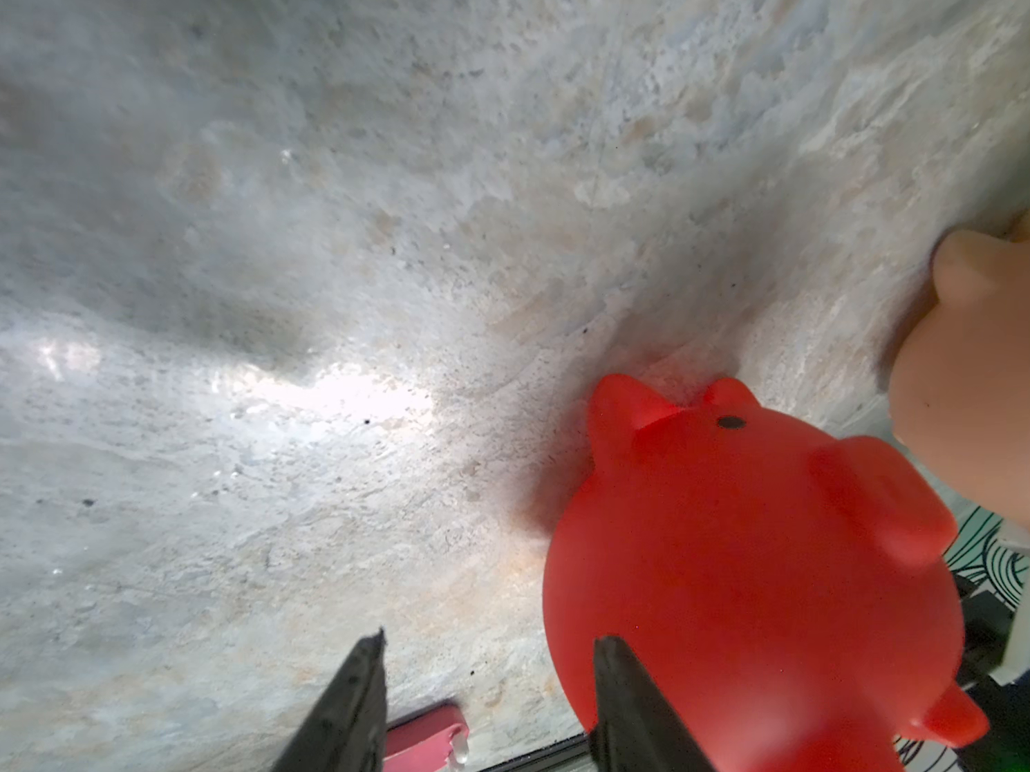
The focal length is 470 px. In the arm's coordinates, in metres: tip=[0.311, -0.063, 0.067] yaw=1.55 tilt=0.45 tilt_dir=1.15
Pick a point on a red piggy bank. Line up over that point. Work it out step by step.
Red piggy bank: pixel (748, 538)
Going straight down, the gripper lands at: (408, 458)
Gap right in the image ≈ 0.067 m
Gap up in the image ≈ 0.004 m
Image right, in the arm's axes = (cos(yaw), sin(yaw)) = (cos(1.55), sin(1.55)) = (0.021, 1.000)
Image up, in the arm's axes = (-sin(yaw), cos(yaw)) = (-1.000, 0.021)
Move = gap right × image right + gap up × image up = 0.067 × (0.021, 1.000) + 0.004 × (-1.000, 0.021) = (-0.003, 0.067) m
New position = tip + move = (0.311, -0.063) + (-0.003, 0.067) = (0.308, 0.004) m
Length of the move = √((-0.003)² + 0.067²) = 0.067 m
Lined up before moving (within 0.02 m)? 0.067 ≥ 0.02, so no
